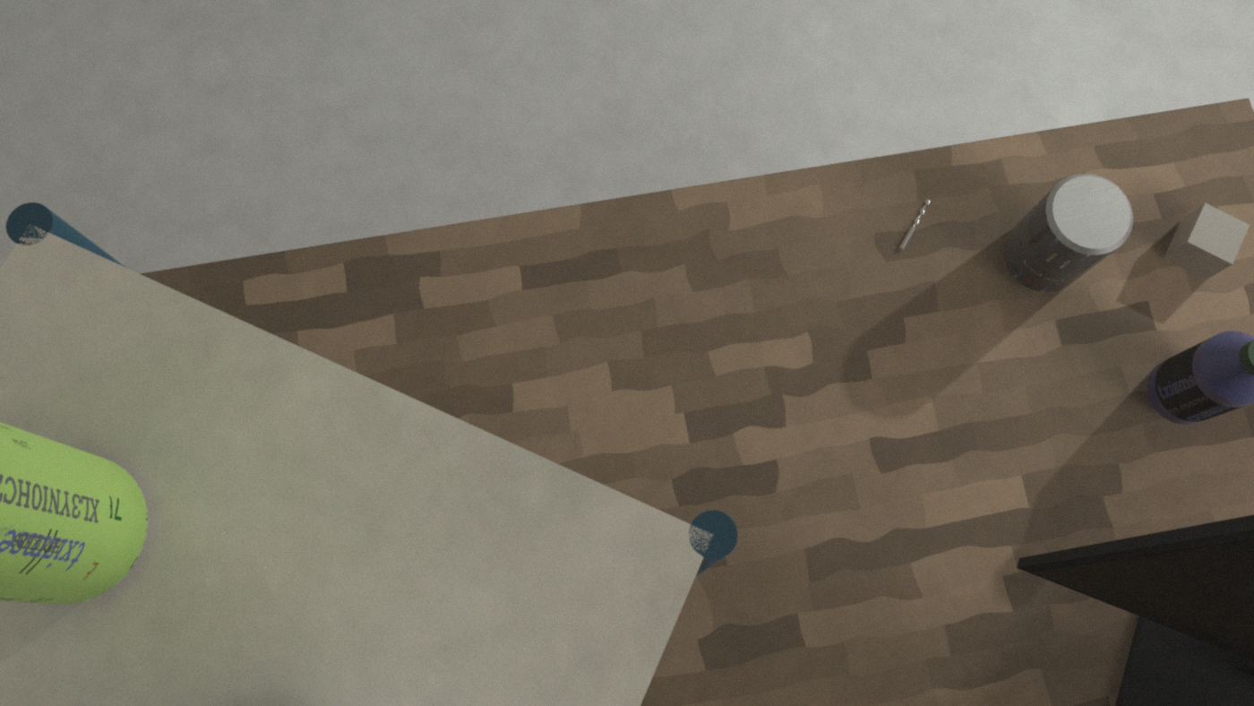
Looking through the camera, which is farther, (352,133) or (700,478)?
(352,133)

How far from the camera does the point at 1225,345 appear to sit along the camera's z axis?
0.879 meters

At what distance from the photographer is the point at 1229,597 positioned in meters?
0.650

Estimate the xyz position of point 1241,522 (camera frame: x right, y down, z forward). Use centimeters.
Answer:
(30.4, 8.4, 52.7)

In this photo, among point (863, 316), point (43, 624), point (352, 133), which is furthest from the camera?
point (352, 133)

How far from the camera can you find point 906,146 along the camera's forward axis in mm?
1890

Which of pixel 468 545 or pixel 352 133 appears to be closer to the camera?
pixel 468 545

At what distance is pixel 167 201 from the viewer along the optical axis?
6.049 ft

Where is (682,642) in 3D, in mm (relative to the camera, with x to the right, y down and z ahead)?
(47, 248, 914)

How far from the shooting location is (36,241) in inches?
16.35

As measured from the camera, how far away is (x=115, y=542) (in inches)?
14.21

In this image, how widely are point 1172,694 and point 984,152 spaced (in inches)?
20.22

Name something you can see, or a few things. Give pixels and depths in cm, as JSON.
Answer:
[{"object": "block", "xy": [1206, 241], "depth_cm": 96.8}]

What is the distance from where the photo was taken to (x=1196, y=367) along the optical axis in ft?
2.937

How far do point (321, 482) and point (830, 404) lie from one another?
0.649 meters

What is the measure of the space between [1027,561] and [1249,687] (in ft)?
0.922

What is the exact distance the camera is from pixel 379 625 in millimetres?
380

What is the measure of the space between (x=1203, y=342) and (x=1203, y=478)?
5.34 inches
